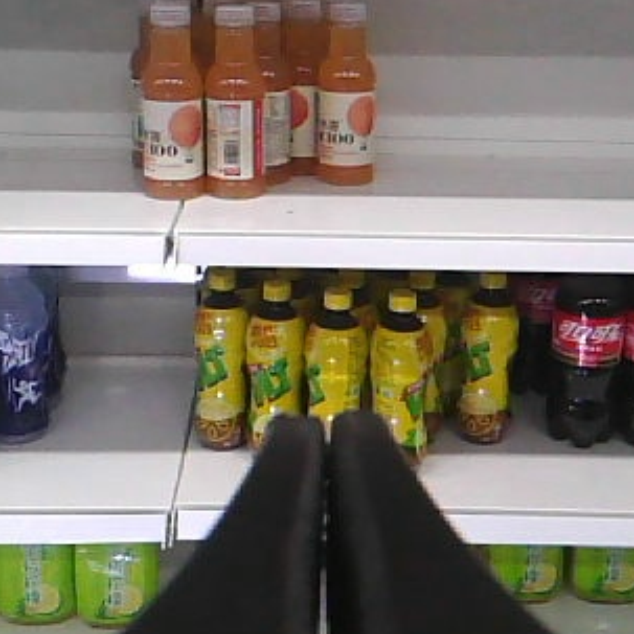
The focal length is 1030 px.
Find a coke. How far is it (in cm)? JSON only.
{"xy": [589, 304], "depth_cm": 114.7}
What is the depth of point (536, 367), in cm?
125.6
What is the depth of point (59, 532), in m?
0.913
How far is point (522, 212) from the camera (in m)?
1.057
